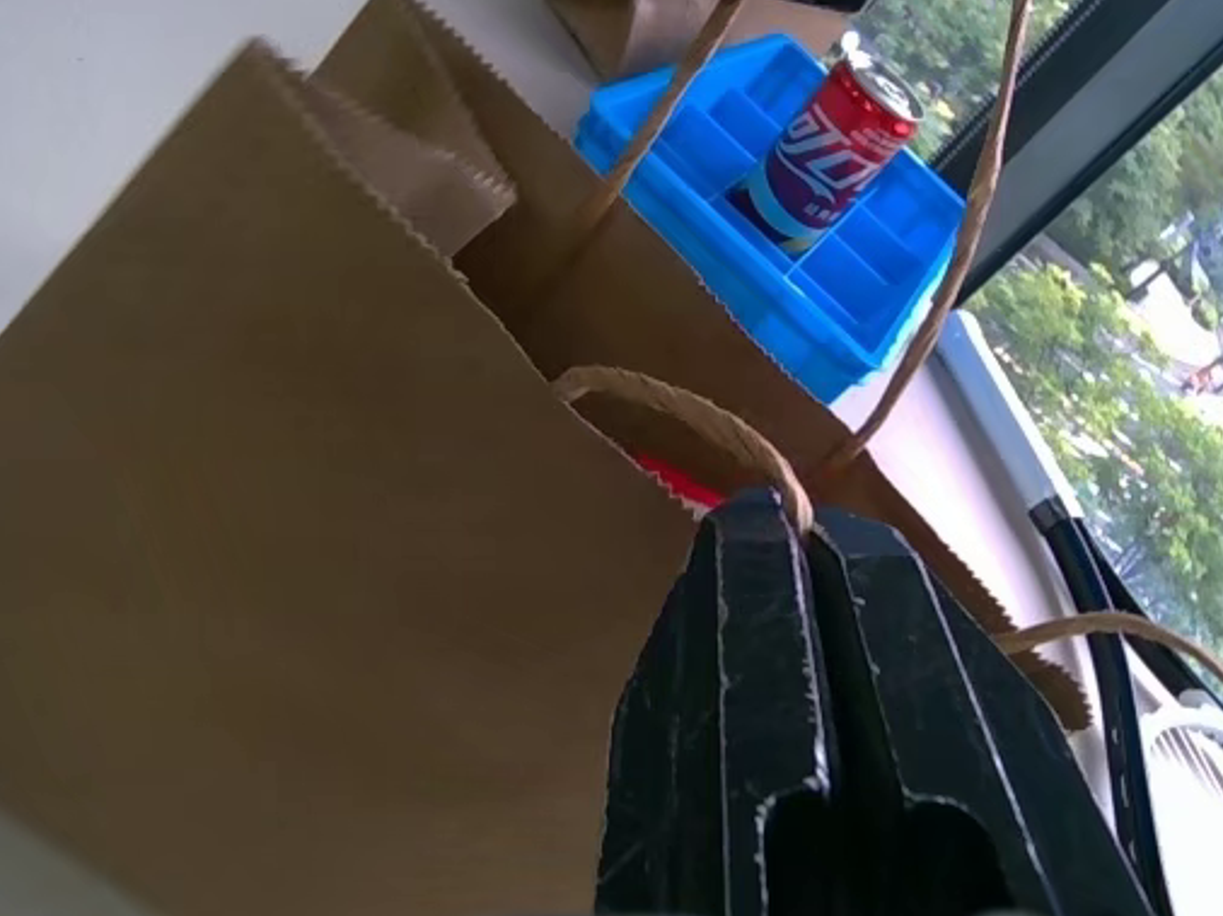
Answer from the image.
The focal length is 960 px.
How broad is the can seen at (820, 141)? (Unit: centimetres) Leave out the unit.
=> 5.0
Compute the real length of the can seen at (820, 141). (Unit: centimetres) Leave out the unit.
=> 10.1
